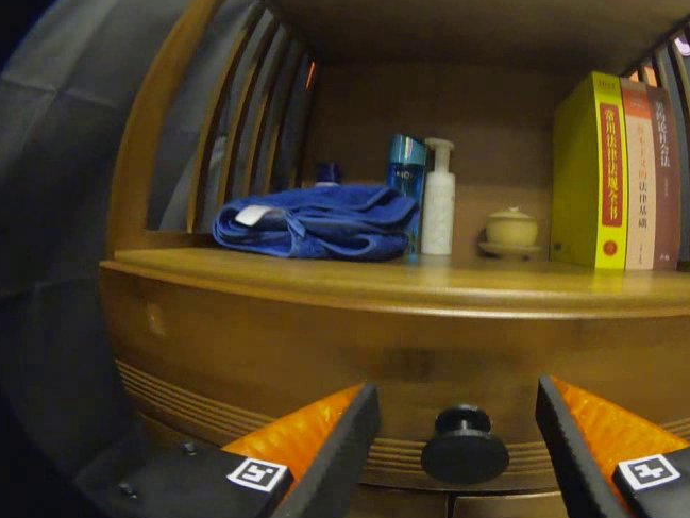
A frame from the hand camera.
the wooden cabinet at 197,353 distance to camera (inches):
8.4
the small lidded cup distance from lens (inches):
16.3
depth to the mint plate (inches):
mint plate not visible
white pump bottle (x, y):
438,199
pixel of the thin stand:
thin stand not visible
